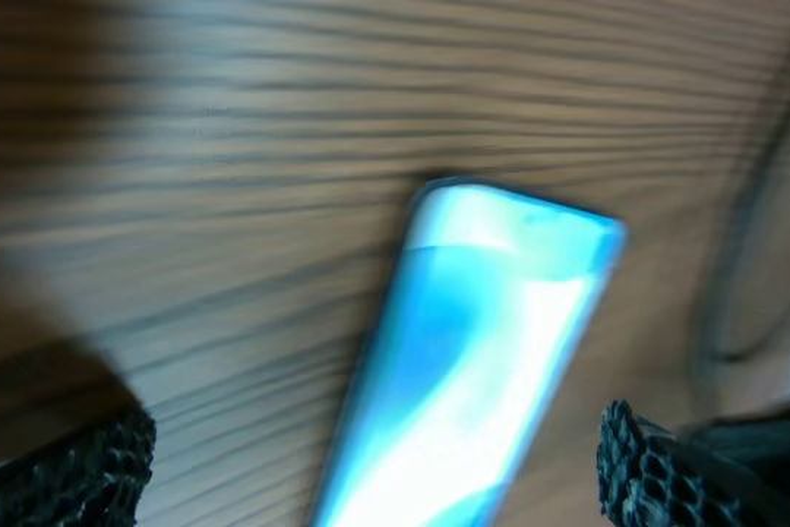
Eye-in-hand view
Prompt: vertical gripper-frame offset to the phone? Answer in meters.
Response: 0.019 meters up.

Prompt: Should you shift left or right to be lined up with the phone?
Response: Right.

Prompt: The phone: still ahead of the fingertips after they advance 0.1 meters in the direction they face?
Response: No.

